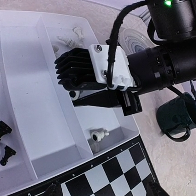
Tell me the sideways offset of the white pawn at pixel (99, 134) relative to the end effector.
Answer:
0.4 centimeters to the left
Give the along-axis distance from the fingertip plane to the tray at pixel (46, 119).
Answer:
13.1 centimeters
How far ahead of the fingertips, along the approach axis, is the mug at pixel (179, 117)?
Answer:
22.8 centimeters
Operator question: is the mug at pixel (179, 117) to the gripper's left in this view? Answer yes or no.
Answer:
No
What's the sideways correction so the jaws line up with the tray at pixel (46, 119)?
Answer:
7.9 centimeters to the left
